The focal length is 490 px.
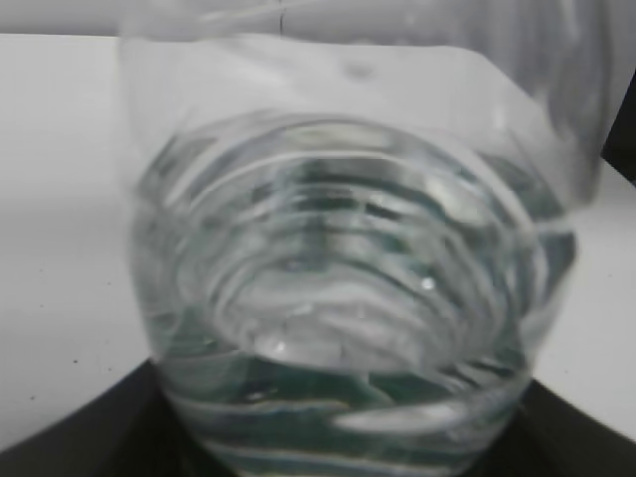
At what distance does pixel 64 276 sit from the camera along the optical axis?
19.7 cm

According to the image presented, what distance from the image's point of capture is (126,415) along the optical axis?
0.252ft

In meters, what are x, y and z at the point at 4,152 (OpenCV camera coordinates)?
(-0.177, -0.039, 0.278)

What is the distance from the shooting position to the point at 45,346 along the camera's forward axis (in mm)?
168

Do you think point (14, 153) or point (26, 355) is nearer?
point (26, 355)

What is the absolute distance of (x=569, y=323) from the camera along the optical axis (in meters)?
0.20

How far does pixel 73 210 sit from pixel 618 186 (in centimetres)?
29.9

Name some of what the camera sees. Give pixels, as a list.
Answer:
- bottle (337, 298)

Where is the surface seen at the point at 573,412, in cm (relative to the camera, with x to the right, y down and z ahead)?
(4.0, 3.0, 7.8)

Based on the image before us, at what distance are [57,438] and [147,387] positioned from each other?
0.057 feet

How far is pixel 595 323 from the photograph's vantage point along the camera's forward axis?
0.20 m

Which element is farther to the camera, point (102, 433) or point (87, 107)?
point (87, 107)

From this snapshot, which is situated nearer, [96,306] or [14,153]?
[96,306]

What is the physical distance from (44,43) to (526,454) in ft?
1.67

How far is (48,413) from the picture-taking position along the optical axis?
0.482 ft

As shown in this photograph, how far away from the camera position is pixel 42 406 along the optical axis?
0.15 metres

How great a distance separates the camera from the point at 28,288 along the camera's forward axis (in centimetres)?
19.0
